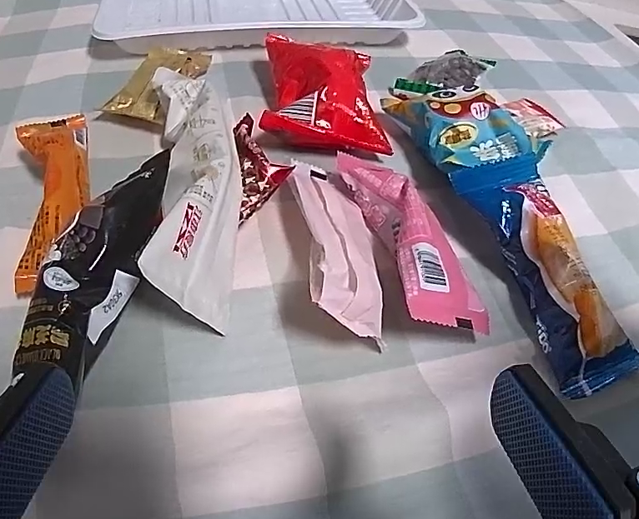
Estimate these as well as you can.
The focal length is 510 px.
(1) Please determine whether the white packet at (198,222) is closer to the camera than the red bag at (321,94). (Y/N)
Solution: Y
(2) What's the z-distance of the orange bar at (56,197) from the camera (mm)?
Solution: about 290 millimeters
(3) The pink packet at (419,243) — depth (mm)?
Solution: about 282 millimeters
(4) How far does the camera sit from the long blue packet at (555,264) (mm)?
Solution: about 279 millimeters
